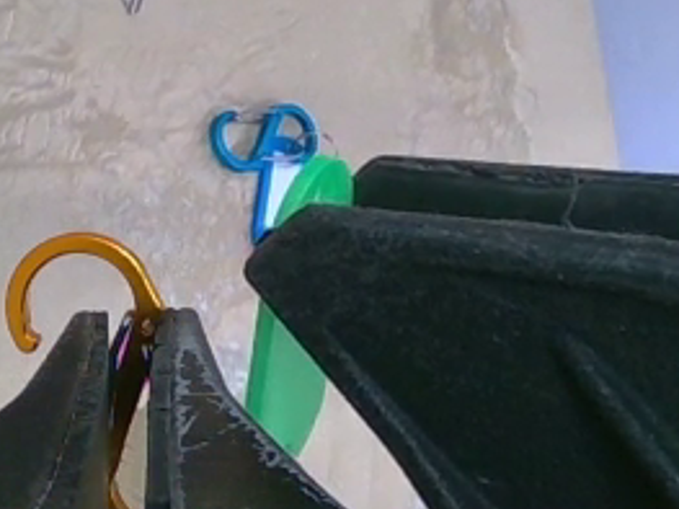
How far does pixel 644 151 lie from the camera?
2.052ft

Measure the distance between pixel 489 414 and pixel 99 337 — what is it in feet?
0.160

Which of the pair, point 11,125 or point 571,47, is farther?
point 571,47

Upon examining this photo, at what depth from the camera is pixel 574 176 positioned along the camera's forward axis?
0.436ft

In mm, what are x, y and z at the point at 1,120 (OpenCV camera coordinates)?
(-97, -38, 278)

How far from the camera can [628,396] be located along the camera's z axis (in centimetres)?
10.9

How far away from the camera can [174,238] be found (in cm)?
32.9

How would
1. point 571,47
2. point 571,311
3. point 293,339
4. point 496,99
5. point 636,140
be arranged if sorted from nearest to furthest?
point 571,311 < point 293,339 < point 496,99 < point 571,47 < point 636,140

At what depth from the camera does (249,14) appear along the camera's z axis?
36.7 centimetres

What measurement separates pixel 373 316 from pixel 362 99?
1.013ft

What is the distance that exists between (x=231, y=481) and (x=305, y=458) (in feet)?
0.962

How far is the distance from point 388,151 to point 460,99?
0.069 metres

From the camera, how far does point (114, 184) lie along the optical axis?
31.1 centimetres

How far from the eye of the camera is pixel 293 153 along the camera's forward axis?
37.2 centimetres

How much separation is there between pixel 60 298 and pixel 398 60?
209 millimetres

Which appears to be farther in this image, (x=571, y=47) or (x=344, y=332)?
(x=571, y=47)

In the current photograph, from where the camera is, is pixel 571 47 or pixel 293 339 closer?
pixel 293 339

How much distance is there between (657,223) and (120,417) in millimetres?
69

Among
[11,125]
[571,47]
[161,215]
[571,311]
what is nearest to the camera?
[571,311]

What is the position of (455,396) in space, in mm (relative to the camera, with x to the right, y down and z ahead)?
(12, 16, 117)

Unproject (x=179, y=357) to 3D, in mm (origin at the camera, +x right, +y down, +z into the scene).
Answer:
(-19, 12, 120)

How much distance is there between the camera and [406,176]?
5.43 inches

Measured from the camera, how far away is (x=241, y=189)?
0.356 meters
